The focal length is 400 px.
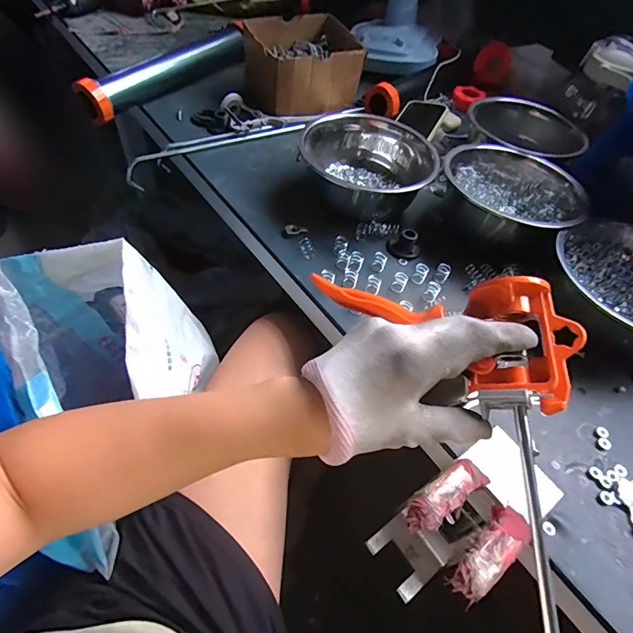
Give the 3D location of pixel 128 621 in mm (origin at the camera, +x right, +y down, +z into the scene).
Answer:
(-160, 259, 336)

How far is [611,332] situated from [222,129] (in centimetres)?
60.8

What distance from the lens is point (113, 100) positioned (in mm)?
623

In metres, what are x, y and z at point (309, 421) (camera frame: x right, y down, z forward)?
(-0.004, 0.062, 0.233)

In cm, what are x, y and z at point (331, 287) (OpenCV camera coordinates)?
(1.2, -2.3, 31.5)

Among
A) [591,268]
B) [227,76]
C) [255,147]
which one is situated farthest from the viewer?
[227,76]

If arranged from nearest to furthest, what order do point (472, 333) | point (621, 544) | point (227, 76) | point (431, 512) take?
point (472, 333) < point (431, 512) < point (621, 544) < point (227, 76)

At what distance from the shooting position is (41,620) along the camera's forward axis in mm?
343

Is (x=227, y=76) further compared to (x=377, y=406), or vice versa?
(x=227, y=76)

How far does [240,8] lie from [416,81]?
1.879ft

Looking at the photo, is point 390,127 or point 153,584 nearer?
point 153,584

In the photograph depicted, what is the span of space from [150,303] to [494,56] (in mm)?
834

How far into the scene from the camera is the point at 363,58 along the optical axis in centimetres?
67.0

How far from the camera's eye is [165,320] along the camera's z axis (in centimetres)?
44.5

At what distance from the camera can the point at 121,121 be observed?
0.931 metres

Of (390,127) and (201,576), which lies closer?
(201,576)

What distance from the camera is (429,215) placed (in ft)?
1.902

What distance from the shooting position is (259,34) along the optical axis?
68.5cm

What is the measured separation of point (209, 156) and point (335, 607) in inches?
31.82

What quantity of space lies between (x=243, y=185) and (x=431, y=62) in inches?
21.56

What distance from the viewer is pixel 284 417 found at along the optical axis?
9.27 inches

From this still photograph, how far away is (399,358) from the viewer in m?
0.217

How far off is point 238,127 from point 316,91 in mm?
156
